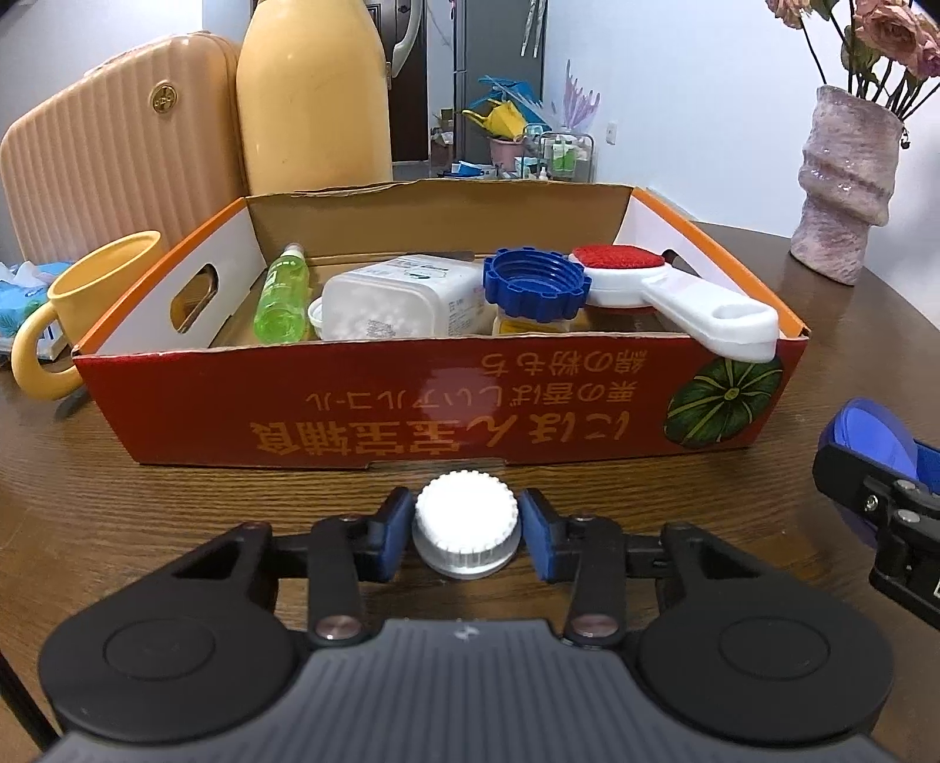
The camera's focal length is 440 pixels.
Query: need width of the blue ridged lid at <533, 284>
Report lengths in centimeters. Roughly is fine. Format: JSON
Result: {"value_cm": 5}
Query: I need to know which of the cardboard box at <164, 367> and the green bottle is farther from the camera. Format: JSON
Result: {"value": "green bottle"}
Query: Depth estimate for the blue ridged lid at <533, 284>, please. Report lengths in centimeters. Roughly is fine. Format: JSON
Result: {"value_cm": 21}
